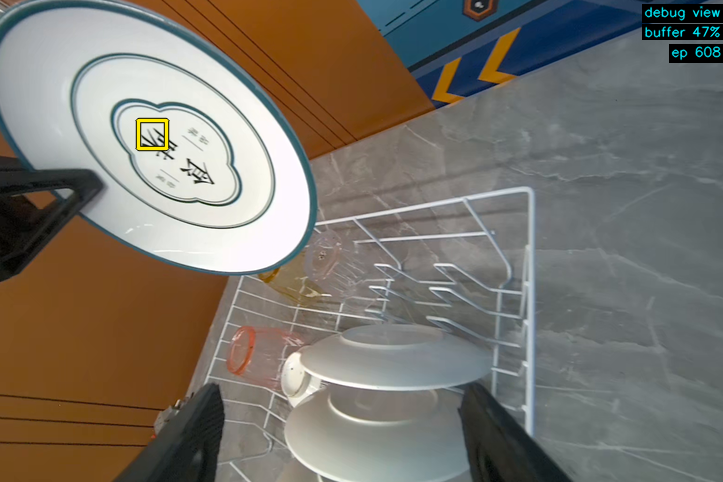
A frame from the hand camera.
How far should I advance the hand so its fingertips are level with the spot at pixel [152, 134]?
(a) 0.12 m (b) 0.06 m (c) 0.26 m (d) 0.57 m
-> a
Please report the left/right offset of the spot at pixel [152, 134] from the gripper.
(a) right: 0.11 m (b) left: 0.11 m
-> b
